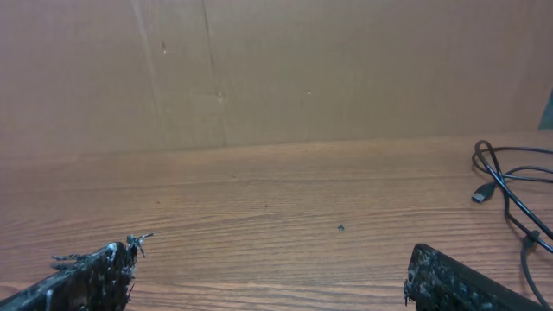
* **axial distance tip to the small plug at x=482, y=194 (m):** 0.269
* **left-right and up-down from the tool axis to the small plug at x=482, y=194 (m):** 0.297 right; 0.148 down
